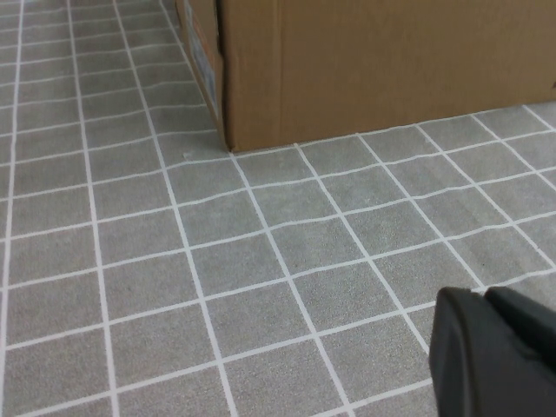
The 3D distance between the spot at pixel (222, 199) and the spot at pixel (316, 360) comes to 0.131 meters.
From the camera's viewpoint, the closer of the spot at pixel (316, 360) and the spot at pixel (114, 143) is the spot at pixel (316, 360).
In this photo, of the spot at pixel (332, 254) and the spot at pixel (446, 100), the more distant one is the spot at pixel (446, 100).
The spot at pixel (276, 149) sits 0.382 meters from the camera.
The z-distance from the camera to the spot at pixel (222, 199) is 0.340 meters.
The spot at pixel (486, 190) lies at roughly 0.349 meters from the camera.
The direct distance between the spot at pixel (114, 143) and the spot at pixel (446, 100) works out to 0.252 meters.
